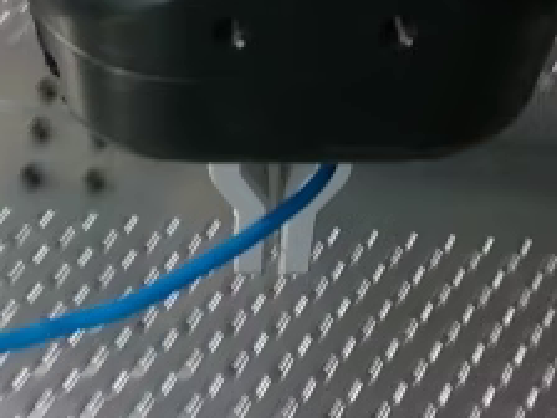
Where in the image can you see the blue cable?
(55, 329)

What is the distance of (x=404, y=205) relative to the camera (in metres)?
0.40

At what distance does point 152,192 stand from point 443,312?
0.15m

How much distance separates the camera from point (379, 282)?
14.30 inches

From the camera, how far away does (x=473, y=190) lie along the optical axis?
0.41 metres

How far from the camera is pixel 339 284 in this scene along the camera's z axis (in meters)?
0.36

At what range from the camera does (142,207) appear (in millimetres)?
363

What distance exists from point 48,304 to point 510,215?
0.785ft

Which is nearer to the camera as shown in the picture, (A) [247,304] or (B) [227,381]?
(B) [227,381]

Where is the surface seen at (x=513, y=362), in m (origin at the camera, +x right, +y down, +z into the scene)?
(0.105, 0.069, 0.351)

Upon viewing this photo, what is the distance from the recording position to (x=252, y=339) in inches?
13.02

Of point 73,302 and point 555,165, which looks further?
point 555,165

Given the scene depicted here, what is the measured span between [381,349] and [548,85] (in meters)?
0.23

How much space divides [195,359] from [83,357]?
47 mm

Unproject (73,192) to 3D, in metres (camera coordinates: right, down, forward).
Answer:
(-0.100, -0.008, 0.361)

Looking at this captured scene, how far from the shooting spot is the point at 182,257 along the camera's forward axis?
351 mm

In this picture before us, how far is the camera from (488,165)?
0.43 m

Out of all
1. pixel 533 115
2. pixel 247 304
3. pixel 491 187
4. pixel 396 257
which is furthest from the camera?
pixel 533 115
